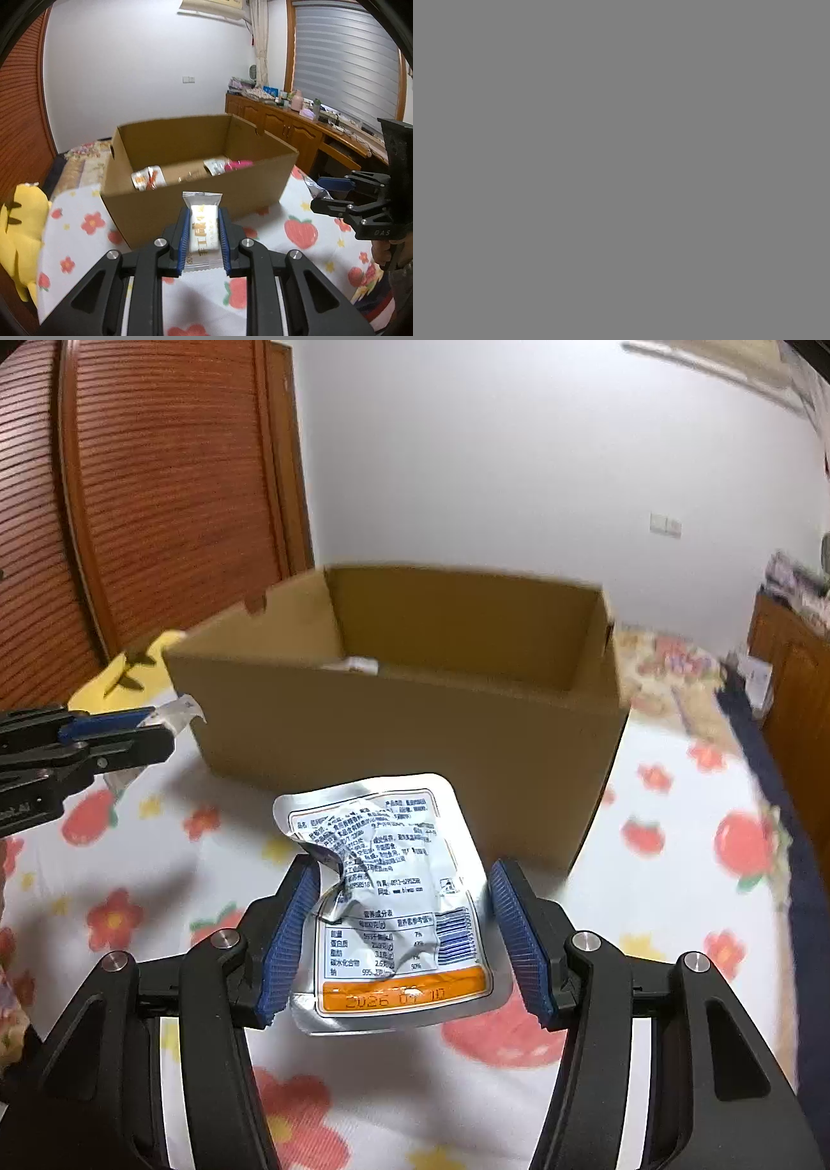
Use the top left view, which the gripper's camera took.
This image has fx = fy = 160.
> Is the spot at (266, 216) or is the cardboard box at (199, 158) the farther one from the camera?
The cardboard box at (199, 158).
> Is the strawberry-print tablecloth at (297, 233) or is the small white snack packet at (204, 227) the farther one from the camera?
The strawberry-print tablecloth.
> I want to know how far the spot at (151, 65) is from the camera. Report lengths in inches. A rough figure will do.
60 inches.
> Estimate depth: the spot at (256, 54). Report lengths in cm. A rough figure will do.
163 centimeters.
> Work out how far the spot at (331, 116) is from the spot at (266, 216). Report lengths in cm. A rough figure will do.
161 centimeters.
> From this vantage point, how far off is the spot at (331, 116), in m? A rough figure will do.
1.17 meters.
